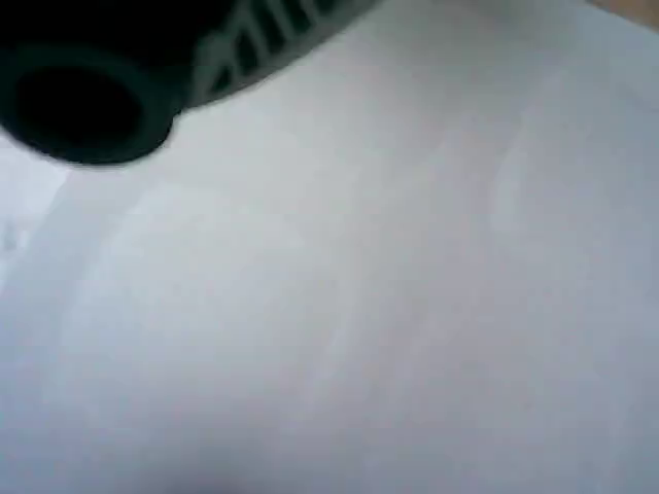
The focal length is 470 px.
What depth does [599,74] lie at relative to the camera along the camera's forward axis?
230 mm

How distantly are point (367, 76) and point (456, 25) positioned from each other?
0.161 feet

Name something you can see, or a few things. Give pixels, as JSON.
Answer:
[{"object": "black hollow sleeve", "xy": [77, 108]}]

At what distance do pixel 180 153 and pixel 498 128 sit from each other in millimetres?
158

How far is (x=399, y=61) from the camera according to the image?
22.8 cm

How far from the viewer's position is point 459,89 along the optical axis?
0.230 m

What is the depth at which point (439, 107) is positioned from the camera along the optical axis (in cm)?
23.0

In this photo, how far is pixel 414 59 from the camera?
0.228 metres

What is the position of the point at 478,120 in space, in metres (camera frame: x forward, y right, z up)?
(0.232, 0.076, 0.059)

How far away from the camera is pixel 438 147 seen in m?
0.232

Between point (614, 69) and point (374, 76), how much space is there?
118 millimetres

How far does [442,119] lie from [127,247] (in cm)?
17.0

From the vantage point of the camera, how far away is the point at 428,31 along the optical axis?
0.742 ft

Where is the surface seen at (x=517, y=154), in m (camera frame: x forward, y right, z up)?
(0.233, 0.096, 0.042)

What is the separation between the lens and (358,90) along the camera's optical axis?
0.751 ft
